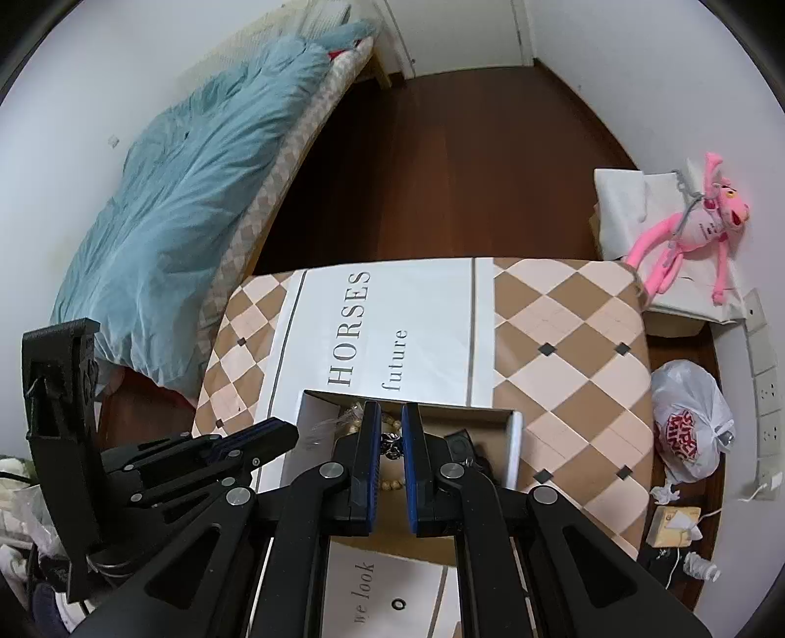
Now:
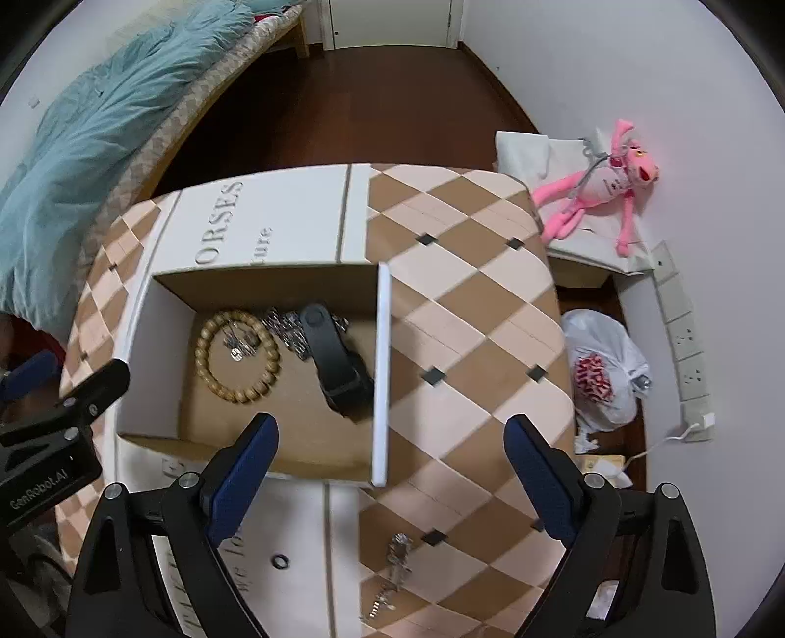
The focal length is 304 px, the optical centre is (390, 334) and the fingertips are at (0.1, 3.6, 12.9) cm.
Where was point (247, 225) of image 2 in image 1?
[381, 324]
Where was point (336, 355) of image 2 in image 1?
[475, 476]
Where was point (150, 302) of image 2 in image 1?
[305, 407]
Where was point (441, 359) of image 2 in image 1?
[551, 463]
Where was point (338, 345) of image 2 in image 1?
[476, 466]
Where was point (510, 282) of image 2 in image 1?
[615, 389]
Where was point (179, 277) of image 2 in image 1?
[334, 394]
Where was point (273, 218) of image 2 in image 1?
[405, 319]
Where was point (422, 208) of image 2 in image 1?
[542, 313]
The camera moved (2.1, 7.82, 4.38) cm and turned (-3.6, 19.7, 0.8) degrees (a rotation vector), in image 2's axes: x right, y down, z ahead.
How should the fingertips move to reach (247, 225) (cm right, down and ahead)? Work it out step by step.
Match in image 1: (381, 324)
Lens distortion: too large to triangulate
Estimated depth ≈ 26.4 cm
Right of the camera ≈ -14.2 cm
Down from the camera ≈ -10.8 cm
From the fingertips = (right, down, depth) - fingertips = (-14.2, -10.8, 26.4) - (0.1, 3.6, 12.9) = (-14.3, -14.4, 13.5) cm
Would closing now pinch that exact spot? no
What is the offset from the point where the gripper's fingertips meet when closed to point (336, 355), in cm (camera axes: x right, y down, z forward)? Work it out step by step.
Match in image 1: (475, 476)
Lens distortion: too large to triangulate
Estimated depth ≈ 16.9 cm
Right of the camera = (x - centre x) * depth / focal length = (336 - 390) * 16.9 / 304 = -3.0 cm
Down from the camera = (y - centre y) * depth / focal length = (355 - 334) * 16.9 / 304 = 1.2 cm
From the fingertips = (right, down, depth) - fingertips = (-3.0, 1.2, 16.9) - (0.1, 3.6, 12.9) = (-3.1, -2.4, 4.0) cm
Would closing now pinch that exact spot? no
